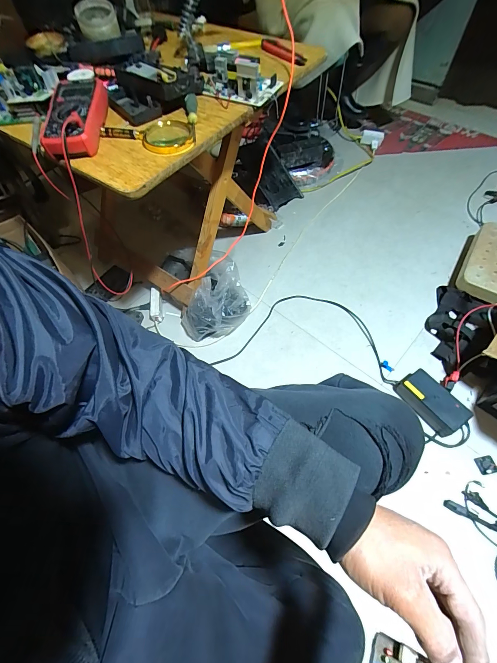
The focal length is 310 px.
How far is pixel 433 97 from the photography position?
5.048ft

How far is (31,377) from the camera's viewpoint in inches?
8.31

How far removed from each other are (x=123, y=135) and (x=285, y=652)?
0.82 metres

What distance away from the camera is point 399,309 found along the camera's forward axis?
3.260 ft

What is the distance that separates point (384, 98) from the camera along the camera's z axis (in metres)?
1.50

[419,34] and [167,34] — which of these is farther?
[419,34]

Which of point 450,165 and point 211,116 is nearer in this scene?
point 211,116

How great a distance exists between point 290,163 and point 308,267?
0.48 meters

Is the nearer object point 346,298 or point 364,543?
point 364,543

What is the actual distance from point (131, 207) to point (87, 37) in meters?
0.65

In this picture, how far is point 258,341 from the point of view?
96.7 centimetres

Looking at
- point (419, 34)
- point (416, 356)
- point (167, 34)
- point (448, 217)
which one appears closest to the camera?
point (167, 34)

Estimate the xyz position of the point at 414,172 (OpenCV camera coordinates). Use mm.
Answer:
(711, -681, 1317)

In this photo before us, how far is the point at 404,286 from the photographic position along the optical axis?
1.03 m

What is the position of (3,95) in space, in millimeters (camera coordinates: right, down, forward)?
(-479, -462, 600)

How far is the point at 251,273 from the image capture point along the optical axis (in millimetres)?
1103

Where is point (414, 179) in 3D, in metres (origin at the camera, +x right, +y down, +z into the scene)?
(0.700, -0.640, 1.294)

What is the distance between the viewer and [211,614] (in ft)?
1.19

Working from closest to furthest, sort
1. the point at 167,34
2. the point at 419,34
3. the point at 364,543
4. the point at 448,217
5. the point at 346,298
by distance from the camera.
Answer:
the point at 364,543 < the point at 167,34 < the point at 346,298 < the point at 448,217 < the point at 419,34

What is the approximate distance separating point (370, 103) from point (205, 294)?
138.2 centimetres

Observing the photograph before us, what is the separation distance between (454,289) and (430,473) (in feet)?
1.84

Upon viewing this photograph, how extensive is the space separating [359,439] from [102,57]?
88.0 cm

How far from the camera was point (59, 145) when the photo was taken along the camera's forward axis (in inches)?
20.09
